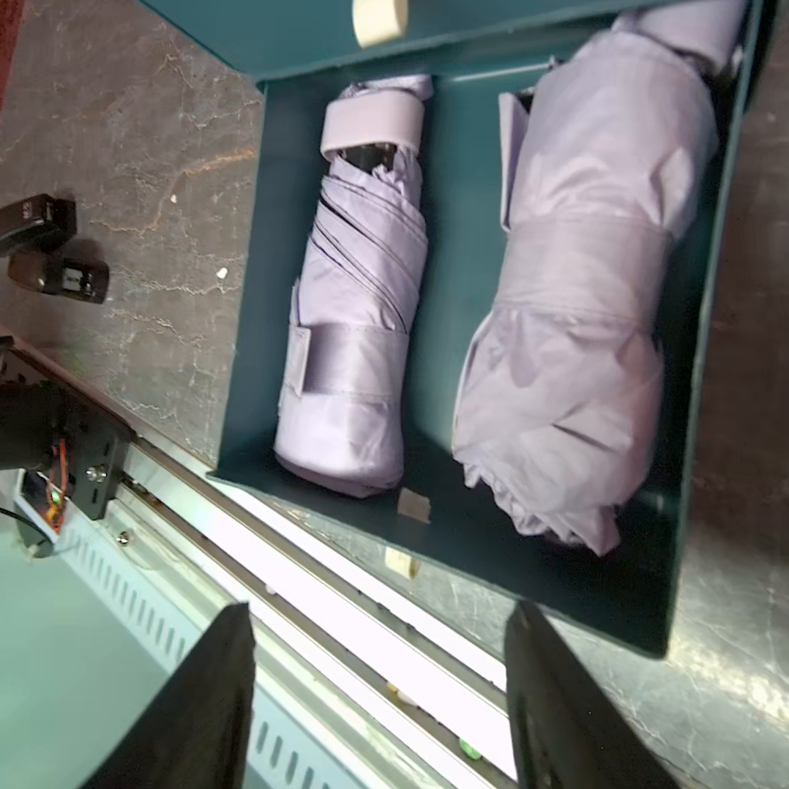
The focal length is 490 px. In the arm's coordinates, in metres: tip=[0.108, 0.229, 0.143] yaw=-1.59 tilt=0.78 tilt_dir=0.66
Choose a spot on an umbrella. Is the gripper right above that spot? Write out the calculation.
Umbrella: pixel (339, 445)
Going straight down, the gripper lands at: (543, 514)
Offset right in the image ≈ -0.075 m
Offset up in the image ≈ 0.027 m
Image right, in the arm's axes = (cos(yaw), sin(yaw)) = (cos(-1.59), sin(-1.59)) = (-0.019, -1.000)
Image up, in the arm's axes = (-sin(yaw), cos(yaw)) = (1.000, -0.019)
Move = offset right · image right + offset up · image up = -0.075 · (-0.019, -1.000) + 0.027 · (1.000, -0.019) = (0.028, 0.074) m
Target = tip + move = (0.108, 0.229) + (0.028, 0.074) = (0.136, 0.303) m
Length of the move = √(0.028² + 0.074²) = 0.079 m
Lined up (within 0.02 m)? 0.079 ≥ 0.02, so no
